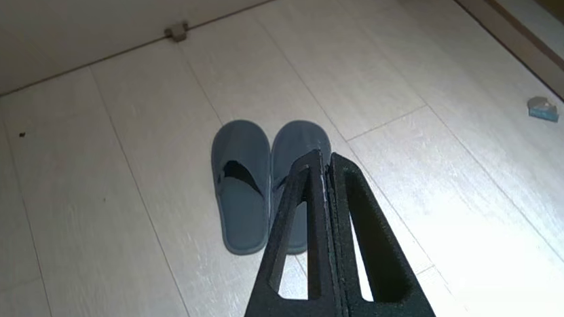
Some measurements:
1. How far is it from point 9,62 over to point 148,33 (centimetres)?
28.5
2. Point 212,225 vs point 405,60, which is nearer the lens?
point 212,225
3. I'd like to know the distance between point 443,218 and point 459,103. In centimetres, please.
27.3
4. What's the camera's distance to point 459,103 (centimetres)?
90.9
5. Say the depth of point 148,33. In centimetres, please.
99.3
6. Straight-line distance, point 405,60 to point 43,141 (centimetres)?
77.3
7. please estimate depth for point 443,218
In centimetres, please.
76.8
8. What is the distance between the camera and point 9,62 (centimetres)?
89.4
